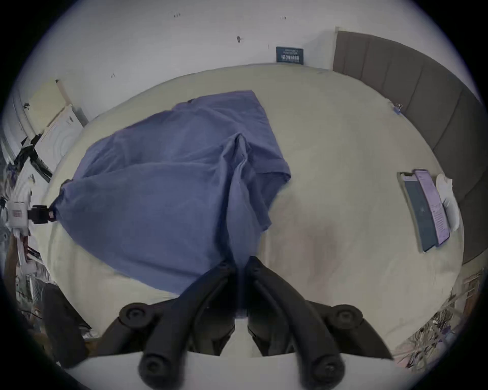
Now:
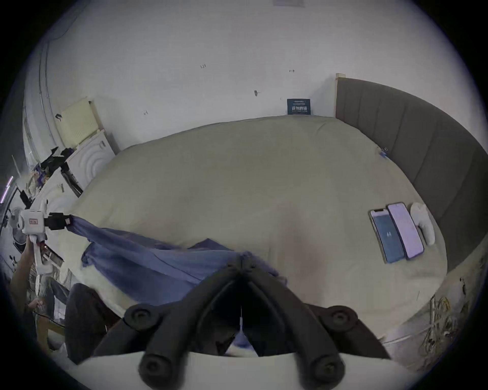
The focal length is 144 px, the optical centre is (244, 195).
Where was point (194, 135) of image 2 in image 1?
[162, 88]
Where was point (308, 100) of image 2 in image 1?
[301, 50]
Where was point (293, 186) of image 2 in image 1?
[289, 125]
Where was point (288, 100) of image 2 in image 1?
[277, 48]
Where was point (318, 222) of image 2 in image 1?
[335, 181]
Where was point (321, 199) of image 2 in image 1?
[334, 145]
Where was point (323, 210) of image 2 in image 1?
[340, 161]
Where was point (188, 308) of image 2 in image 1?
on the gripper
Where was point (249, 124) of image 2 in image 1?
[229, 70]
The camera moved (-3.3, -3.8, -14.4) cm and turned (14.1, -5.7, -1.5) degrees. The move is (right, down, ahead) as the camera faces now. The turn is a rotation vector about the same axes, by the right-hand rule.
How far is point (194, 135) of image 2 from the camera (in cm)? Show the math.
Match in image 1: (162, 88)
Lens distortion: too large to triangulate
Estimated depth ~ 86.3 cm
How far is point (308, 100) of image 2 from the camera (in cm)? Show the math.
Match in image 1: (301, 50)
Lens distortion: too large to triangulate
Estimated depth ~ 84.5 cm
